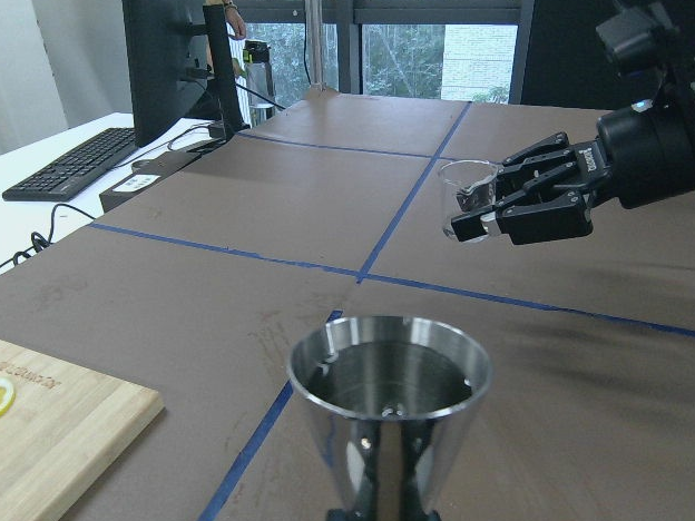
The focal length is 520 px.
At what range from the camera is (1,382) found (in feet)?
1.37

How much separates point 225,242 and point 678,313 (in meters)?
0.51

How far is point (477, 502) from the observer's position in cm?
33.9

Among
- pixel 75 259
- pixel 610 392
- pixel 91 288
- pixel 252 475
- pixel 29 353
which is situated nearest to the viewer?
pixel 252 475

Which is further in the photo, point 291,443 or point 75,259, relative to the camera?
point 75,259

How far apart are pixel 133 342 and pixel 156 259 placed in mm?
154

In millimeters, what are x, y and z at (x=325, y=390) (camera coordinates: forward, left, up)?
(191, 8, -48)

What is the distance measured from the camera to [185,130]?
134.1 cm

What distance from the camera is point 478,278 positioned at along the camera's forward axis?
570 millimetres

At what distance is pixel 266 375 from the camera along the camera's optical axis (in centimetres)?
44.7

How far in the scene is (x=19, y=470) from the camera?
34.7 cm

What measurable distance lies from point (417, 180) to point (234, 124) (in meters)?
0.49

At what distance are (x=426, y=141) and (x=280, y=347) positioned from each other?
62.4cm

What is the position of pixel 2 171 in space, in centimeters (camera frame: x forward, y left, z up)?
(117.1, 78.4, 20.2)

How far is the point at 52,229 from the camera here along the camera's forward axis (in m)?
0.88

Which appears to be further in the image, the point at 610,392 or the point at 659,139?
the point at 610,392

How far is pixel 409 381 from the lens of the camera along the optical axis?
0.655ft

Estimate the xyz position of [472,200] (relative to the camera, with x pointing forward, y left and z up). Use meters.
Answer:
(0.448, -0.108, 0.052)

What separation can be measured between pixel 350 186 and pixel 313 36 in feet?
2.01

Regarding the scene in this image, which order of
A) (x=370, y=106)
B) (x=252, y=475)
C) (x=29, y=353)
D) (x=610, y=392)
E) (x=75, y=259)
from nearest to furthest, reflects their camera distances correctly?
(x=252, y=475) < (x=610, y=392) < (x=29, y=353) < (x=75, y=259) < (x=370, y=106)

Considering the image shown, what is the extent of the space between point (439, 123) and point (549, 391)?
771 mm

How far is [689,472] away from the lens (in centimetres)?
35.4
